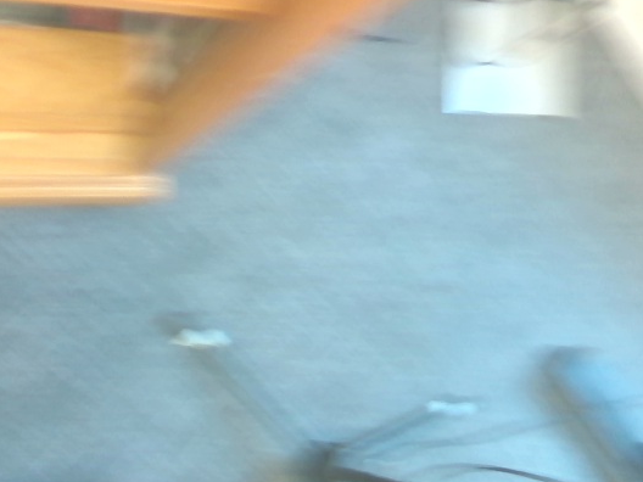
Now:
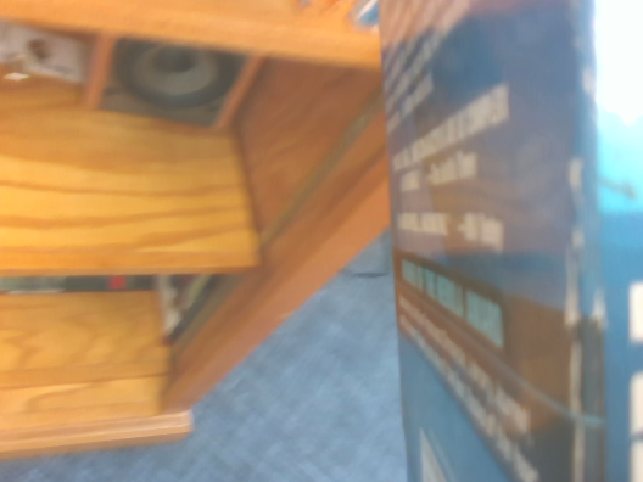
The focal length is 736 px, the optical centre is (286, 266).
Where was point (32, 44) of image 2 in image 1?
out of view
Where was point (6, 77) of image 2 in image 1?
out of view
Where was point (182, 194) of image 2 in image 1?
out of view
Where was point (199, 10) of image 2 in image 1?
out of view
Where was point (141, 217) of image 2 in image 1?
out of view
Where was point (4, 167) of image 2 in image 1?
out of view
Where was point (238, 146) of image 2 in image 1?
out of view
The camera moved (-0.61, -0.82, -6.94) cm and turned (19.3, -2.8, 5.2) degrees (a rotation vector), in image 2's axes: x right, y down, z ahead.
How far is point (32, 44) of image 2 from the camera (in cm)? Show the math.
Match in image 1: out of view, so can't triangulate
Depth by eye ≈ 73.1 cm
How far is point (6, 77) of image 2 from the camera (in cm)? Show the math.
Match in image 1: out of view, so can't triangulate
Depth by eye ≈ 71.5 cm
